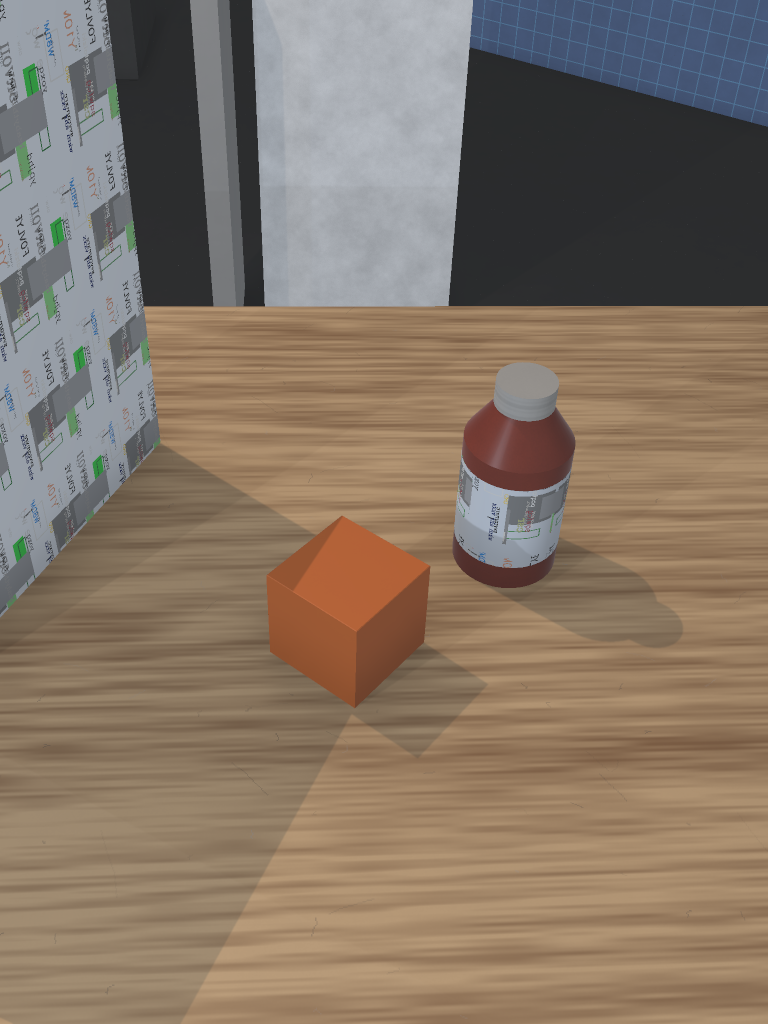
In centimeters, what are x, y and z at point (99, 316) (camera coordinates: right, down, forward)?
(-14.4, -9.9, 58.3)

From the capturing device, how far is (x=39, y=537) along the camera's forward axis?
0.59 metres

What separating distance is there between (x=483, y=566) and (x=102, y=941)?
0.850 ft

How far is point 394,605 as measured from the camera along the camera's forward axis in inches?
20.68

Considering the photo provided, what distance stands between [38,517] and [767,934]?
388 mm

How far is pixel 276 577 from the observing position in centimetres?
52.9

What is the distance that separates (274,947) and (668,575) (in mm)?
288

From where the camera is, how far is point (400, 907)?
468 mm

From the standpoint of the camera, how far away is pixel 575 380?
74.5 cm

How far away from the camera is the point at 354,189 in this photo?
211.4 centimetres

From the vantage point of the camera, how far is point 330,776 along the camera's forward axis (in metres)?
0.51

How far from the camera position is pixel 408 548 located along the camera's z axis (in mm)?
624

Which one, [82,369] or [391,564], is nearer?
[391,564]

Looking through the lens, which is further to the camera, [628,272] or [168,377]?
[628,272]

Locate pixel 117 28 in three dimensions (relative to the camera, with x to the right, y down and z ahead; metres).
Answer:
(-0.709, -1.286, 3.068)

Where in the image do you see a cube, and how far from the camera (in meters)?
[347,609], 0.515 meters

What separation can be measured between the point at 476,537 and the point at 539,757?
120 millimetres

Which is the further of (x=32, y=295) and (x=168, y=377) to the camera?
(x=168, y=377)
